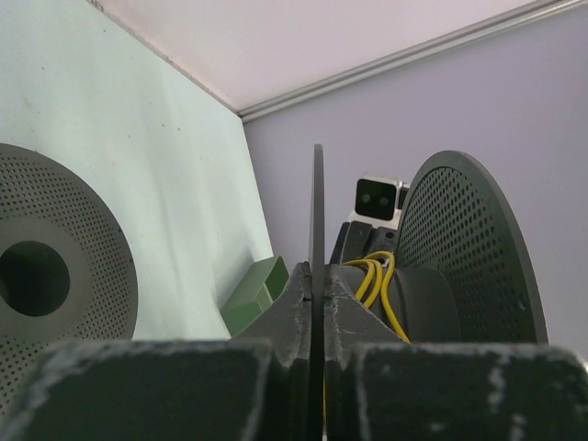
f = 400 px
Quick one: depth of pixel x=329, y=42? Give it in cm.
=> 82.4
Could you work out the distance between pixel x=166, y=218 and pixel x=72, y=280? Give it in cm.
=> 26.4
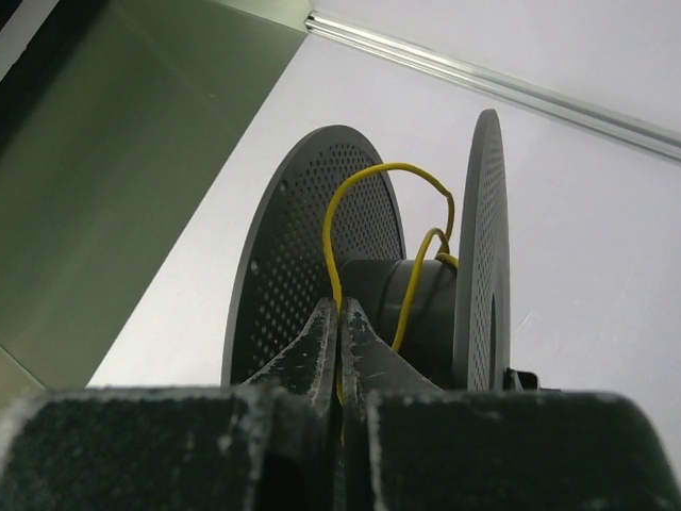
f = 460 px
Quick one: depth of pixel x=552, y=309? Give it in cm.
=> 66.9
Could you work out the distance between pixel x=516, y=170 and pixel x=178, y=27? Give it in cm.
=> 115.9
